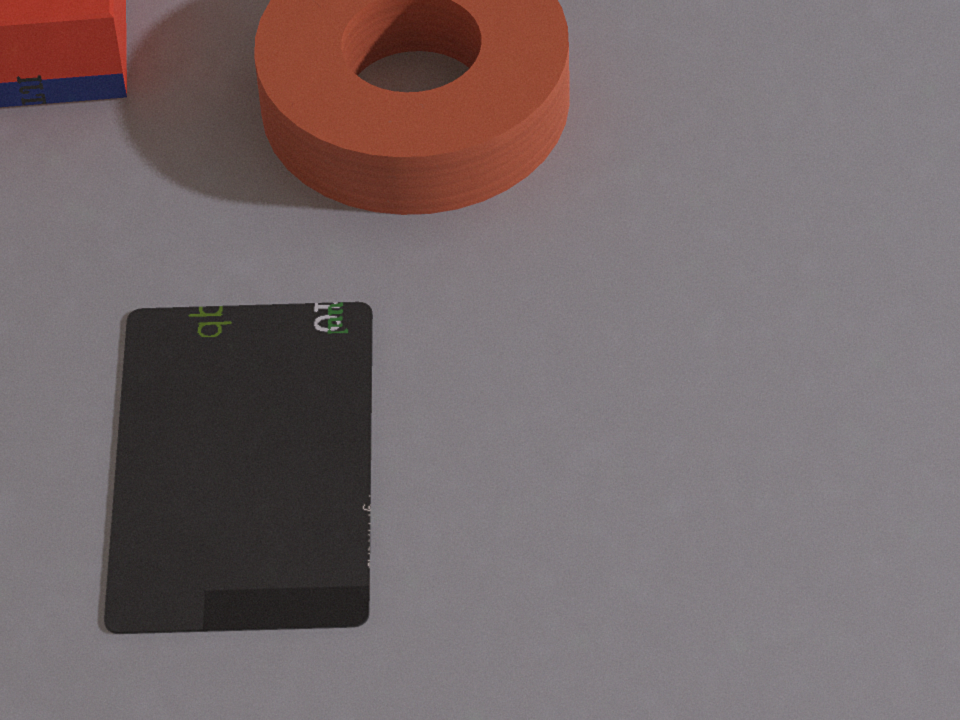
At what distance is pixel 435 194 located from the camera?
0.700 metres

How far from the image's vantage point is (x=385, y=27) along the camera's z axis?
729 millimetres

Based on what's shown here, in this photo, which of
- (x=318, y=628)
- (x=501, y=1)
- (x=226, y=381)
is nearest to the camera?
(x=318, y=628)

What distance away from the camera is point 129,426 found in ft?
2.191

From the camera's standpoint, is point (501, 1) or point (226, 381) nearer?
point (226, 381)

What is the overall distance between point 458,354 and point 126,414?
0.073 metres

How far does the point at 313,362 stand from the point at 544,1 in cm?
10.6

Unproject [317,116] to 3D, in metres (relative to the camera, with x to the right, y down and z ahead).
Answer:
(-0.036, -0.054, 0.699)

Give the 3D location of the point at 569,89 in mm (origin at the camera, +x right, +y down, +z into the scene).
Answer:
(21, -63, 728)

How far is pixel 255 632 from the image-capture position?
24.96 inches

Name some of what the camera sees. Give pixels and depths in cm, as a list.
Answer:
- card [243, 470]: 65.9 cm

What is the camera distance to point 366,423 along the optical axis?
26.23 inches

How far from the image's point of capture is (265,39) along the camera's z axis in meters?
0.715

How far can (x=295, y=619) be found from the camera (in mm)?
635

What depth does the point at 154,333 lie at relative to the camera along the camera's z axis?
2.244ft

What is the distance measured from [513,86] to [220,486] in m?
0.117

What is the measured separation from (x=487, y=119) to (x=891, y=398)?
11.0 cm

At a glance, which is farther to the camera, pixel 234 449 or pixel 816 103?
pixel 816 103
